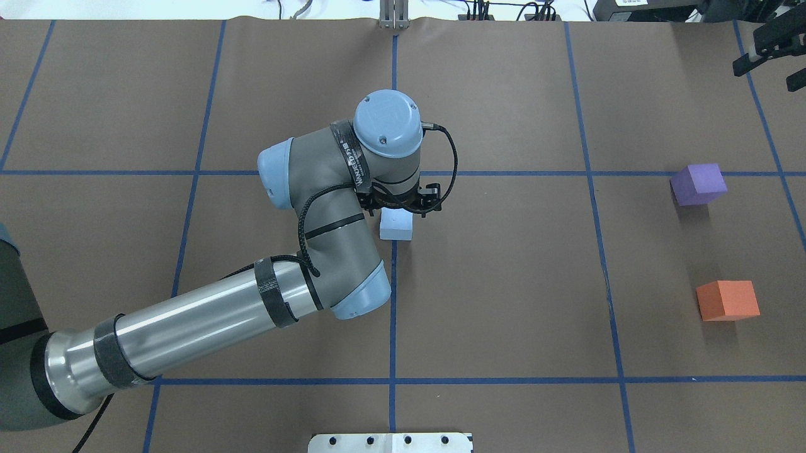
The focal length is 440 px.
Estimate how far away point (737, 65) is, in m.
0.547
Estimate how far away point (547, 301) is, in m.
0.812
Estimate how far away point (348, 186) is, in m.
0.512
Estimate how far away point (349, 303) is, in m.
0.502
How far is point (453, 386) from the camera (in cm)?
75.8
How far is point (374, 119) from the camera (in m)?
0.481
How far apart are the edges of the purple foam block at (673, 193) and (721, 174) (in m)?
0.085
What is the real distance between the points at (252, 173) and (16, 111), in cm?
53.3
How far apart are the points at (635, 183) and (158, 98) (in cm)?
102.2
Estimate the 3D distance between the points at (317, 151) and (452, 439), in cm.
51.3
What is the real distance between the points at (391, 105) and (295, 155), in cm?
12.0
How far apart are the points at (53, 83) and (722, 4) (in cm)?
163.4
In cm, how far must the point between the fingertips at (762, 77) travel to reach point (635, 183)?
34.3
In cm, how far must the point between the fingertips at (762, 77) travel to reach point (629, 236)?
35.7
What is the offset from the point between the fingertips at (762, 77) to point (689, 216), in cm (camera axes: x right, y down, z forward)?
9.8, 17.3, 29.9
